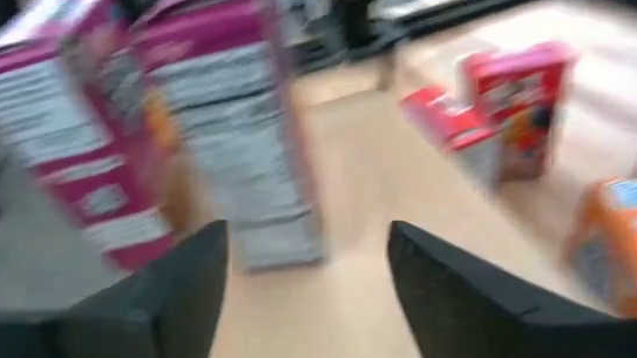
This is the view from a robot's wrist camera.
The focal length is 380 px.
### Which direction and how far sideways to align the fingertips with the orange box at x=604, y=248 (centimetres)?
Roughly 16.6 cm right for the orange box at x=604, y=248.

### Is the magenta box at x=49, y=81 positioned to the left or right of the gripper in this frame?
It's left for the magenta box at x=49, y=81.

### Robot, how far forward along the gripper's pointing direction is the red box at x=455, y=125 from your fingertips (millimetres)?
Approximately 166 mm.

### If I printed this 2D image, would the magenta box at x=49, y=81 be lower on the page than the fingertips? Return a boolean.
False.

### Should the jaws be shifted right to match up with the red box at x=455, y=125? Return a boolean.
true

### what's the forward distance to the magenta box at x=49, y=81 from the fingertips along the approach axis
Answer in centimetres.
I'd say 3.9 cm.

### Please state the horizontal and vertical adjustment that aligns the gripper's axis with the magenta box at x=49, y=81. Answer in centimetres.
Aligning the claw with the magenta box at x=49, y=81 in the gripper's frame takes 9.0 cm left and 3.9 cm up.

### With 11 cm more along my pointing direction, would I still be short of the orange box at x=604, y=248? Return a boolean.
false

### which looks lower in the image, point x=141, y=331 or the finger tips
In the image, point x=141, y=331 appears lower than the finger tips.

